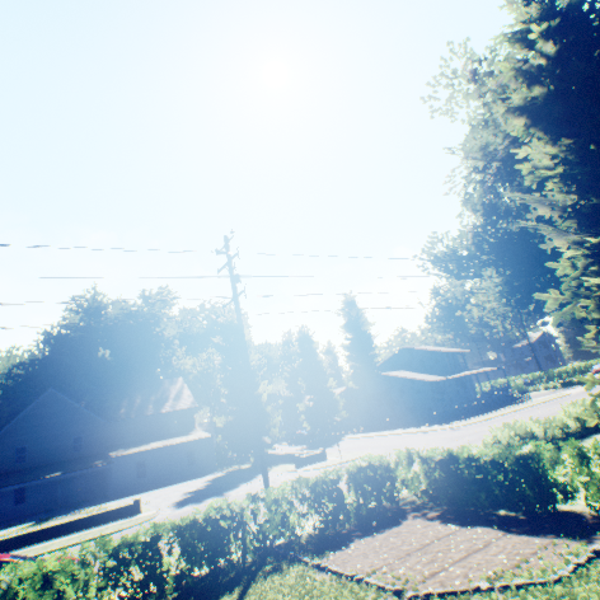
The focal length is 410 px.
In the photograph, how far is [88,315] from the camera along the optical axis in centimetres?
6171

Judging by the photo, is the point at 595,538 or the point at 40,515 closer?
the point at 595,538

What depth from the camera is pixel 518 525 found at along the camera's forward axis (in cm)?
1237

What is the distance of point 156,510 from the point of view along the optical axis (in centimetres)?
2587

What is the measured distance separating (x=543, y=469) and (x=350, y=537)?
6.18 m

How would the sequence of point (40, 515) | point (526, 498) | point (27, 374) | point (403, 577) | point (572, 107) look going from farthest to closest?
point (27, 374), point (40, 515), point (526, 498), point (403, 577), point (572, 107)

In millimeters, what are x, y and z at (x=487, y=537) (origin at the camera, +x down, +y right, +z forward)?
(6233, 4913, 11958)

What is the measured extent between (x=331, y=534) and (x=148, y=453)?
31681mm

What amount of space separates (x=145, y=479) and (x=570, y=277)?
4146 centimetres

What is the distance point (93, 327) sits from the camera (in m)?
60.7

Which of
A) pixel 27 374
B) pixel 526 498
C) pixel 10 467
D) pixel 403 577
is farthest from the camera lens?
pixel 27 374

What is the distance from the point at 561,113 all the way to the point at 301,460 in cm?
2980

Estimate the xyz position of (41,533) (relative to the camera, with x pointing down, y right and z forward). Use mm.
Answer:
(12888, -14534, 23106)

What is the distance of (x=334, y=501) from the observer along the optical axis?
1515 centimetres

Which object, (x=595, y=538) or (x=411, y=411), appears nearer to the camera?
(x=595, y=538)

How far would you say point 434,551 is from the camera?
11.7 meters

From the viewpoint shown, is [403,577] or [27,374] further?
[27,374]

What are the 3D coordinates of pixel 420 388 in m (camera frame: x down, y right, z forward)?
(10.80, 14.77, 53.82)

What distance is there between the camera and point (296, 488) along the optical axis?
50.6 ft

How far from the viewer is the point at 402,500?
17426mm

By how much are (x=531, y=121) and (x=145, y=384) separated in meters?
51.3

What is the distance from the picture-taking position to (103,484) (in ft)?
139

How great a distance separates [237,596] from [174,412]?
3989 cm
